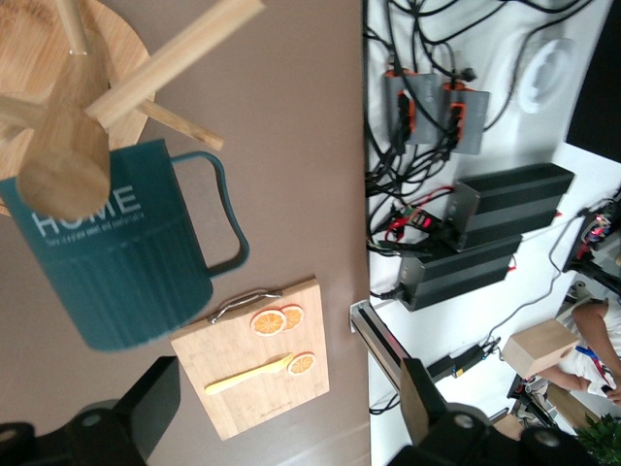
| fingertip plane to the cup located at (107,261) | 14mm |
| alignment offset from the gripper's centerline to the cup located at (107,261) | 86mm left, then 50mm up |
